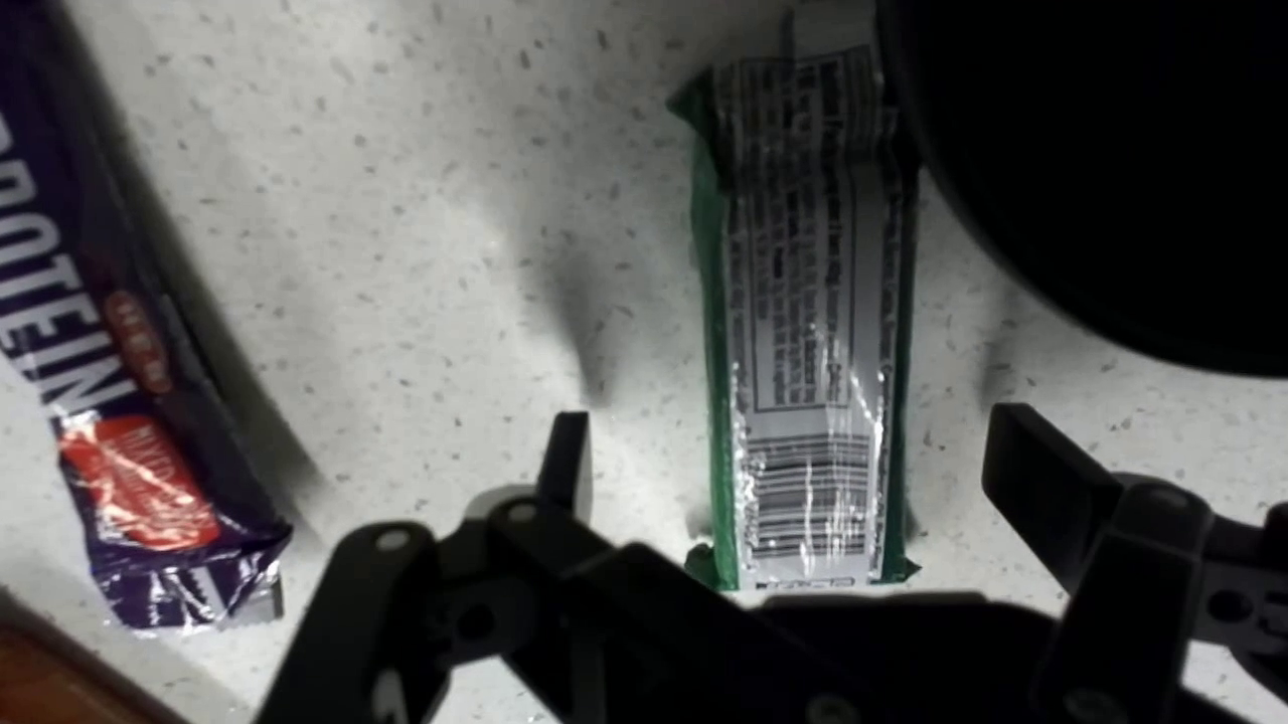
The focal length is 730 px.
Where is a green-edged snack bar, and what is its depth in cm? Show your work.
Location: (804, 332)
Edge pixels: (704, 307), (913, 285)
Apparent span = √((913 - 704)² + (307 - 285)²) = 210 px
True span ≈ 3.9 cm
Depth = focal length · true span / apparent span = 730 · 3.9 / 210 = 13.6 cm
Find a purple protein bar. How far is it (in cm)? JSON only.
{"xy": [152, 402], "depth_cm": 15.1}
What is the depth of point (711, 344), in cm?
15.0
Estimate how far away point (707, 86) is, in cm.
13.4
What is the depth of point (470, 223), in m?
0.158
